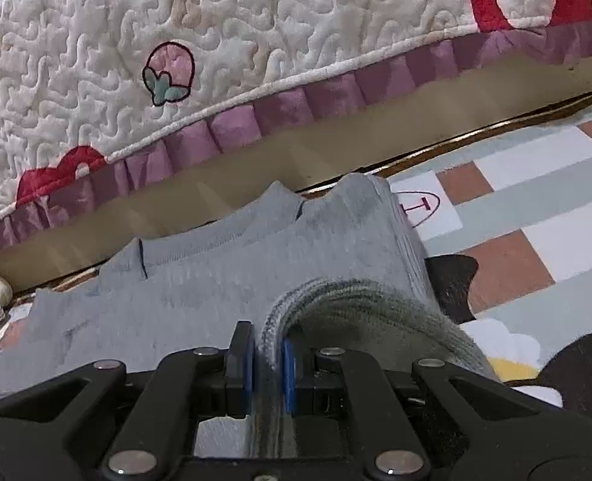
For this photo, is the spot at pixel (x=250, y=353) or the spot at pixel (x=397, y=17) closer to the camera?
=> Between the spot at pixel (x=397, y=17) and the spot at pixel (x=250, y=353), the nearer to the camera turns out to be the spot at pixel (x=250, y=353).
Taking depth into account, what's the distance between the spot at pixel (x=397, y=17) and the spot at pixel (x=250, y=353)? A rough figure will do.
=> Taking depth into account, the spot at pixel (x=397, y=17) and the spot at pixel (x=250, y=353) are 42 cm apart.
what's the real distance the spot at pixel (x=226, y=31) to the spot at pixel (x=560, y=99)
A rough figure will do.
=> A straight line from the spot at pixel (x=226, y=31) to the spot at pixel (x=560, y=99) would be 40 cm long.
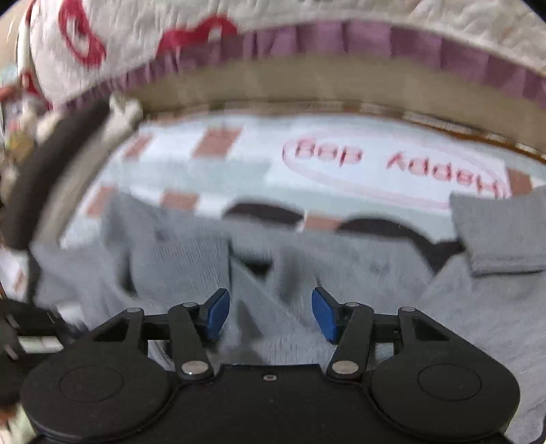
For this photo, is the spot at pixel (x=475, y=128) or the spot at pixel (x=400, y=319) closer to the camera?
=> Between the spot at pixel (x=400, y=319) and the spot at pixel (x=475, y=128), the nearer to the camera turns out to be the spot at pixel (x=400, y=319).
Taking depth into account, what's the distance between the spot at pixel (x=354, y=227) and the spot at pixel (x=390, y=188)? A rough figure will do.
=> Taking depth into account, the spot at pixel (x=354, y=227) and the spot at pixel (x=390, y=188) are 6 cm apart.
what's the real distance the spot at pixel (x=134, y=334) to the spot at pixel (x=391, y=72)
A rough figure will do.
=> A straight line from the spot at pixel (x=134, y=334) to the spot at pixel (x=391, y=72) would be 35 cm long.
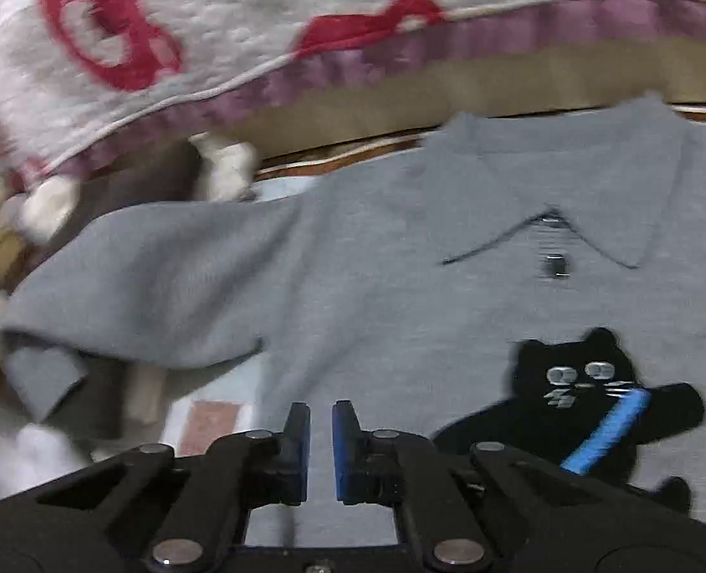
For this photo, is the spot at pixel (x=501, y=390) or the spot at pixel (x=95, y=63) closer to the camera?
=> Between the spot at pixel (x=95, y=63) and the spot at pixel (x=501, y=390), the nearer to the camera turns out to be the spot at pixel (x=501, y=390).
Taking depth into account, what's the distance between the spot at pixel (x=501, y=390) and the spot at pixel (x=95, y=63)? A rough figure will do.
=> Taking depth into account, the spot at pixel (x=501, y=390) and the spot at pixel (x=95, y=63) are 61 cm apart.
what's the real distance the spot at pixel (x=37, y=360) to the spot at pixel (x=132, y=11)
A rough figure will do.
=> A straight line from the spot at pixel (x=37, y=360) to the spot at pixel (x=132, y=11) would be 40 cm long.
